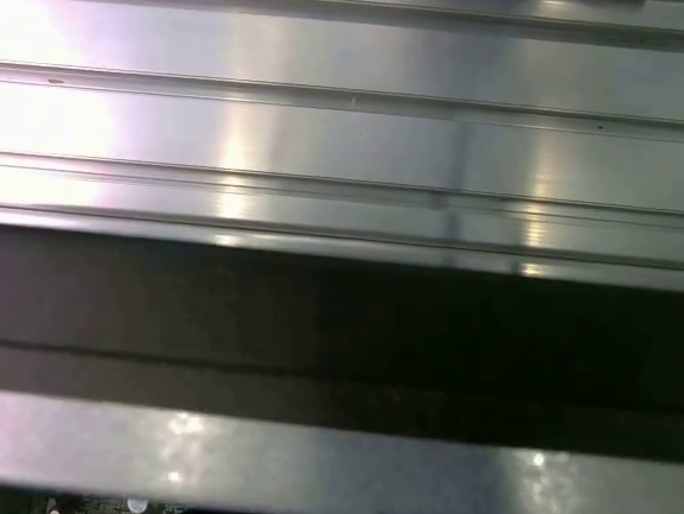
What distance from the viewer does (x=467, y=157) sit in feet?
0.687

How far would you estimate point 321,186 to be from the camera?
0.214 meters

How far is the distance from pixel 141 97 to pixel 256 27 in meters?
0.059

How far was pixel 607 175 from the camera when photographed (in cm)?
20.8

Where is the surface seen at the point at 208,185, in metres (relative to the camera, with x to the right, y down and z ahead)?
(-0.061, -0.032, 0.214)

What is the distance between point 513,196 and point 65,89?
0.204m

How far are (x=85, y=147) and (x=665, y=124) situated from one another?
0.845 feet

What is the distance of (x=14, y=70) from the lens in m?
0.208

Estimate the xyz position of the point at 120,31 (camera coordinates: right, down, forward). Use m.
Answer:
(-0.097, -0.099, 0.206)

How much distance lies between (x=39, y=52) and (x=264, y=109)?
102 mm

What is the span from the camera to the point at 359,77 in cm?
21.0

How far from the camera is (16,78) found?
20.8 cm

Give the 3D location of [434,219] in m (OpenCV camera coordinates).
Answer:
(0.042, -0.017, 0.212)

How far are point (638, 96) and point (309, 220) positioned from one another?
15.8cm

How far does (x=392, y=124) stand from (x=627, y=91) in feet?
0.349

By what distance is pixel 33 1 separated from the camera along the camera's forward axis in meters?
0.209

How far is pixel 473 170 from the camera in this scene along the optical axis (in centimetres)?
20.9

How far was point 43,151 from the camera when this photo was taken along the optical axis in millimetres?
207
